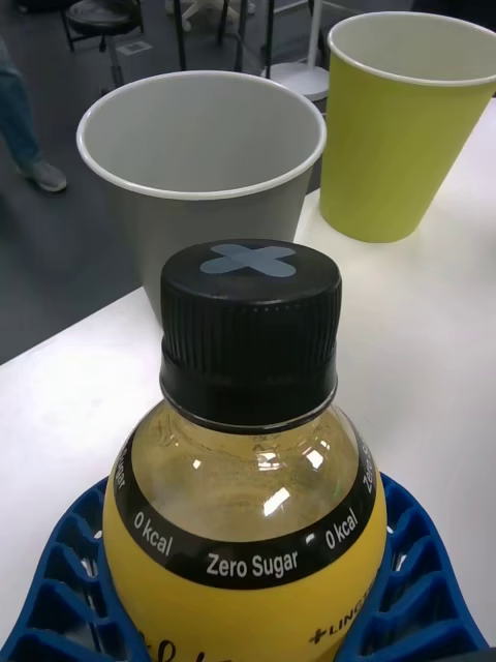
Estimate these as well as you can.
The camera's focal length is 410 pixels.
From where this photo was taken, how far away is the spot at pixel 83,363?
1. 4.1 inches
2. 18.3 inches
3. 2.0 inches
4. 8.7 inches
-> 2
So how far away from us is the spot at pixel 270,108 in this picture?
1. 15.8 inches
2. 31.2 inches
3. 4.1 inches
4. 8.0 inches
-> 1
In this picture, how far from the camera is the spot at pixel 445,518?
1. 21.8 inches
2. 14.8 inches
-> 2
i need the depth for the spot at pixel 111,83
1. 101.6 inches
2. 259.8 inches
3. 162.5 inches
-> 1
Please identify which of the spot at pixel 216,32 and the spot at pixel 351,414 is nearest the camera.
1. the spot at pixel 351,414
2. the spot at pixel 216,32
-> 1
In this photo, does the spot at pixel 346,347 lie less than 40 inches from the point the shot was taken from?
1. No
2. Yes
-> 2
